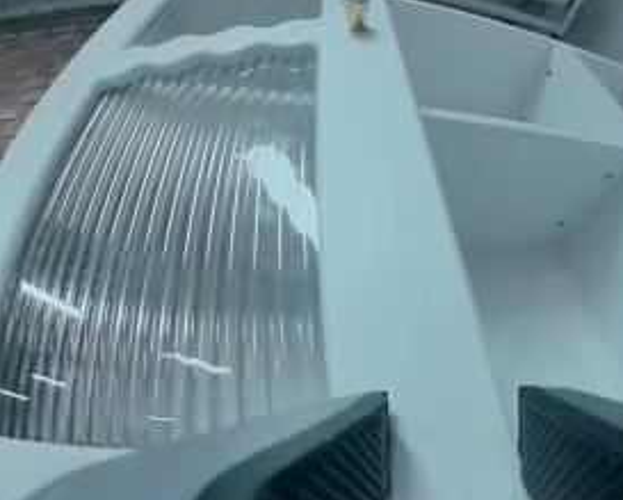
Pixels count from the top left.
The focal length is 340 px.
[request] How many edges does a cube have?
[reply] A cube has twelve edges.
[request] What distance is the small knob located at column 357, row 12 from the camera at?
[reply] approx. 18.6 cm
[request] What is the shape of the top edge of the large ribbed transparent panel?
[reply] The top edge of the panel is wavy.
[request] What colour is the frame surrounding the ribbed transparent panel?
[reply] The frame is white, with a slight bluish tint.
[request] If I'm looking through this camera, how far away is the spot at pixel column 507, row 272?
[reply] approx. 47.4 cm
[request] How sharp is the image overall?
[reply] Somewhat soft and blurry.
[request] What's nearer the camera in this picture, the spot at pixel column 446, row 466 or the spot at pixel column 619, row 229?
[reply] the spot at pixel column 446, row 466
[request] Give me the depth of the spot at pixel column 505, row 281.
[reply] approx. 46.7 cm
